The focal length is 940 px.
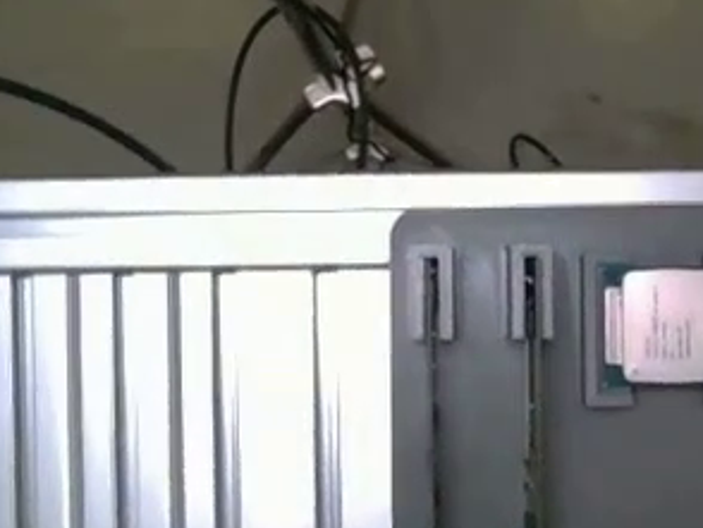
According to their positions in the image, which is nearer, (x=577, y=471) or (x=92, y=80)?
(x=577, y=471)

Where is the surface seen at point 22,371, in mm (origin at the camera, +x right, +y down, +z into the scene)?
(-130, 43, 386)

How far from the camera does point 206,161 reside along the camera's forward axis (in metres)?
1.26

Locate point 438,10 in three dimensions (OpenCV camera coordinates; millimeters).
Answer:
(117, -332, 1255)

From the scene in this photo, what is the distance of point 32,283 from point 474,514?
0.20 metres

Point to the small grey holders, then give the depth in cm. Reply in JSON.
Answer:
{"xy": [431, 297], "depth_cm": 34.2}

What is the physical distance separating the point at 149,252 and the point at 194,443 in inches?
3.06

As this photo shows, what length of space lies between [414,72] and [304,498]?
0.95m

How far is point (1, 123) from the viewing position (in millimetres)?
1296

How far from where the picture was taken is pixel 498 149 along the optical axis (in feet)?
4.04

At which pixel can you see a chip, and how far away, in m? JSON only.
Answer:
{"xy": [668, 323], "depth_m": 0.338}

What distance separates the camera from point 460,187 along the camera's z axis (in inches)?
14.56

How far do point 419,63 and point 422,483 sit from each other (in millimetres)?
962

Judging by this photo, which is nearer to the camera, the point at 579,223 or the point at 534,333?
the point at 534,333

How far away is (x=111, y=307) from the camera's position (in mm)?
384

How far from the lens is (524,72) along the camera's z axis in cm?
123.7

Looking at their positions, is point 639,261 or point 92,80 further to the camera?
point 92,80

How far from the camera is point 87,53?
4.250 feet

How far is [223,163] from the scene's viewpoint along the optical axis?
1.26m
